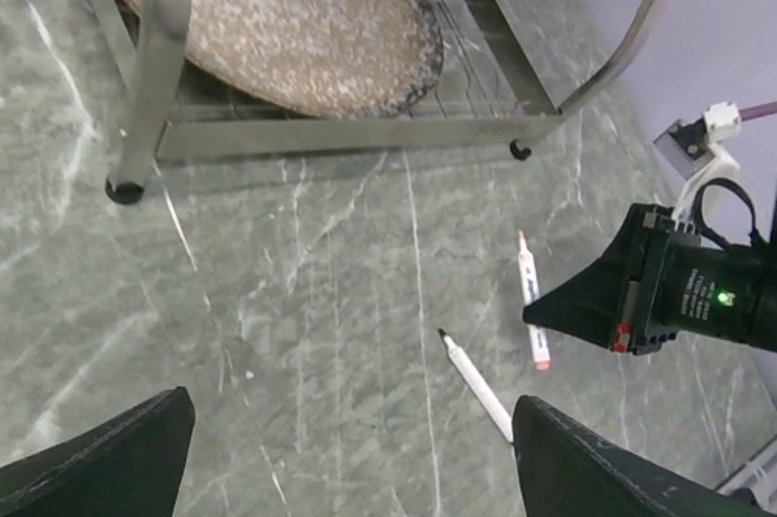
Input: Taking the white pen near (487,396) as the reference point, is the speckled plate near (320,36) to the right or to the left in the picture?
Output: left
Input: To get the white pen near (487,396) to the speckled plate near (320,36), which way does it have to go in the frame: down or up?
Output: up
